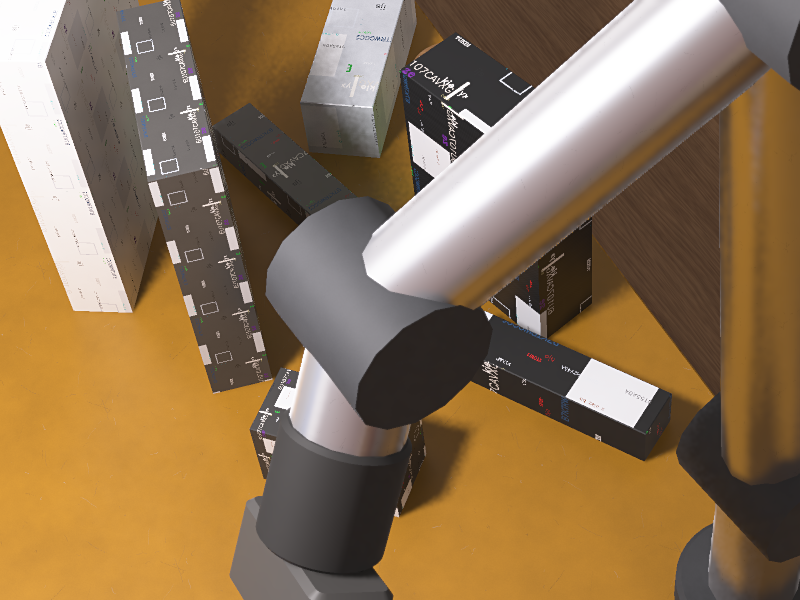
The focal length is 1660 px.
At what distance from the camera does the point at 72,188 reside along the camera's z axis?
1356 mm

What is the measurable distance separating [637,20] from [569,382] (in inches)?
24.45

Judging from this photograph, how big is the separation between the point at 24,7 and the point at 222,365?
333mm

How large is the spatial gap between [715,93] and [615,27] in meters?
0.06

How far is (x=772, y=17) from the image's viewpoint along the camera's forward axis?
2.310 feet

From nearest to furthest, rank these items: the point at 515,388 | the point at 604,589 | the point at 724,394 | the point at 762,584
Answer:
the point at 724,394 < the point at 762,584 < the point at 604,589 < the point at 515,388

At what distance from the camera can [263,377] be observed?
1419 mm

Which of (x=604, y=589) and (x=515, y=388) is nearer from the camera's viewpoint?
(x=604, y=589)

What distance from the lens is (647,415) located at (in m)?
1.32

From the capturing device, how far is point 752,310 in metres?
0.92

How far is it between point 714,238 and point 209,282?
51.46 inches

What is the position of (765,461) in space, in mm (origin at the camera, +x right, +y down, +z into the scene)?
(229, 101, 1042)

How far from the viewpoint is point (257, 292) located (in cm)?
148.6

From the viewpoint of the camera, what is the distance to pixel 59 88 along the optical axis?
127.7cm

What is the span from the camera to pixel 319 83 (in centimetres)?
154.6

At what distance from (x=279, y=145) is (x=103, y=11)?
0.773ft

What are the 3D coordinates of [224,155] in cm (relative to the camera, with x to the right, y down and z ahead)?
(-16.7, -13.8, 158.8)

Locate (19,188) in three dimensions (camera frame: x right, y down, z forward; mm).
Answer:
(-364, -107, 1592)

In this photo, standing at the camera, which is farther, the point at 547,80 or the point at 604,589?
the point at 604,589

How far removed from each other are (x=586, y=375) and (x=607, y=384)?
0.062ft

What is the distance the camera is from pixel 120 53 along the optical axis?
142.4 cm

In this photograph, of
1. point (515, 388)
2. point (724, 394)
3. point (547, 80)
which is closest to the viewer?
point (547, 80)
